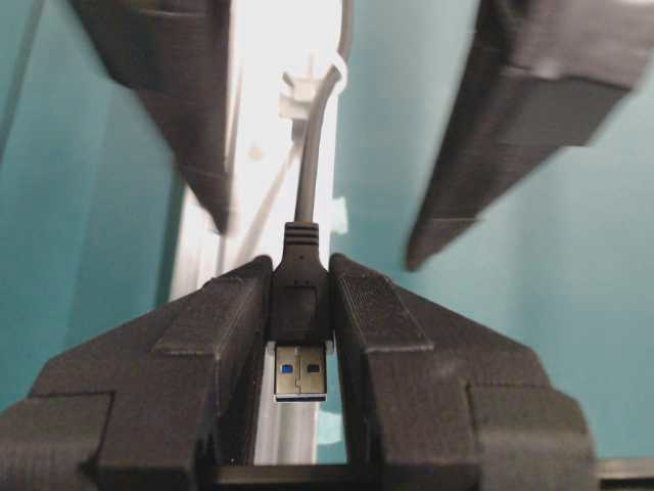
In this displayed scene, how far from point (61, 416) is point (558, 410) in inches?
2.27

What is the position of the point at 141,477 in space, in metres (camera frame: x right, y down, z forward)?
(-0.018, 0.025, 0.069)

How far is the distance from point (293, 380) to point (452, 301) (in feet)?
0.47

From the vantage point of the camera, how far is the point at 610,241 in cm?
28.9

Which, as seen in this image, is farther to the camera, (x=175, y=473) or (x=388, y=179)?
(x=388, y=179)

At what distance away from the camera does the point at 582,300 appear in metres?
0.28

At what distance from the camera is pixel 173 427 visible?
0.07 metres

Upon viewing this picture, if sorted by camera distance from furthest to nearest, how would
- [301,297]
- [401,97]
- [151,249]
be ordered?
[401,97] > [151,249] > [301,297]

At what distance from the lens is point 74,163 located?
10.97 inches

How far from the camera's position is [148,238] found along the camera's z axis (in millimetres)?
271

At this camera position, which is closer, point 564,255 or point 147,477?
point 147,477

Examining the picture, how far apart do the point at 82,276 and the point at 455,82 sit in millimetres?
189

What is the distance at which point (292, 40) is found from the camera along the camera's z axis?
0.946 feet

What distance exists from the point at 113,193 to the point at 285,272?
0.15 m

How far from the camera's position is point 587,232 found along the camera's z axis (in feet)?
0.95

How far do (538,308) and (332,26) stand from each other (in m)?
0.15

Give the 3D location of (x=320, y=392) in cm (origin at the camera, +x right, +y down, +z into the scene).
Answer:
(0.1, 3.4, 14.6)

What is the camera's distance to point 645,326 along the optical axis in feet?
0.91

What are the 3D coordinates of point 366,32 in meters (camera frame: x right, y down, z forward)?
(0.025, -0.100, 0.311)

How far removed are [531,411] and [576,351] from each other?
217 millimetres

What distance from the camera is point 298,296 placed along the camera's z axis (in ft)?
0.51

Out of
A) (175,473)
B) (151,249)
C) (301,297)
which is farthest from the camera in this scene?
(151,249)

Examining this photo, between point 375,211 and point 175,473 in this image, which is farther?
point 375,211
